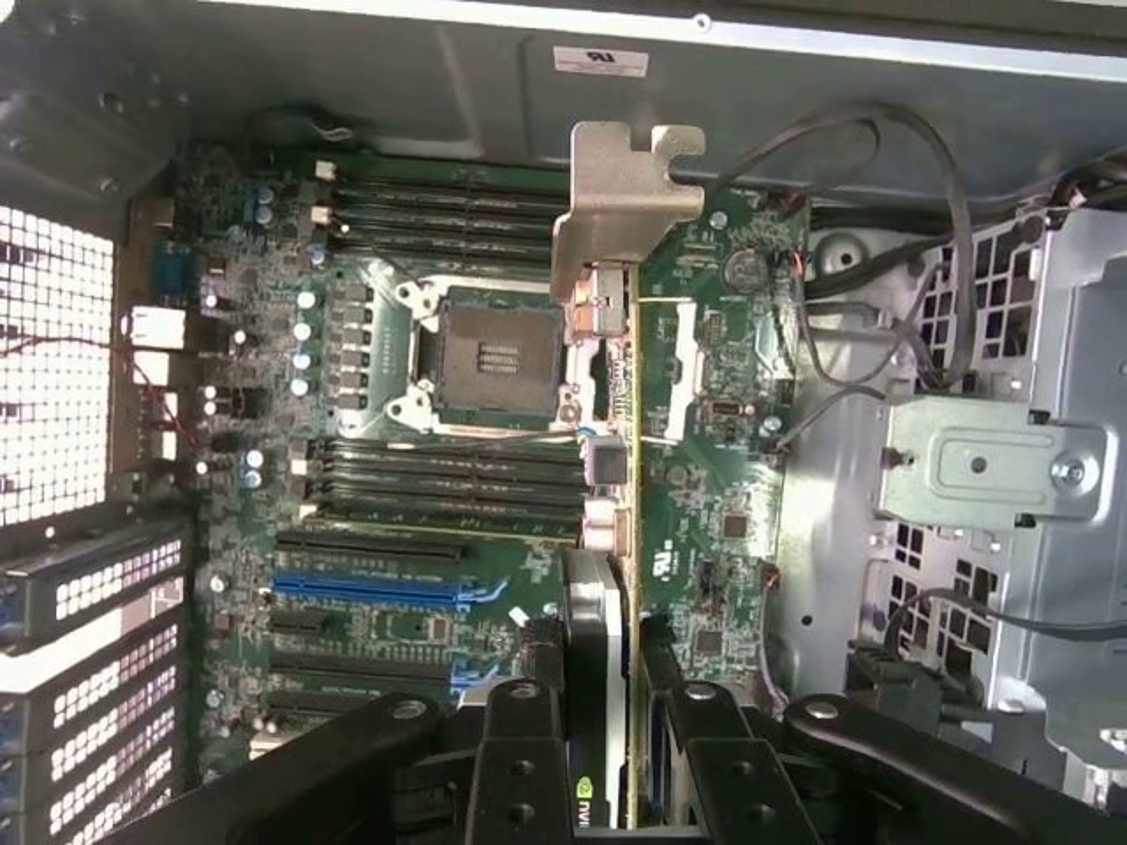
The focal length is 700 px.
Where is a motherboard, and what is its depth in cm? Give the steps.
Pixel: (400, 414)
Endpoints: (195, 462), (779, 490)
Size in pixels = sqrt((779 - 195)^2 + (490 - 462)^2) = 585 px
True size ≈ 28.4 cm
Depth = focal length * true size / size in pixels = 700 * 28.4 / 585 = 34.0 cm
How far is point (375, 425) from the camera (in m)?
0.334
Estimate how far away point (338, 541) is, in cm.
33.3
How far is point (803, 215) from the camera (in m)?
0.331
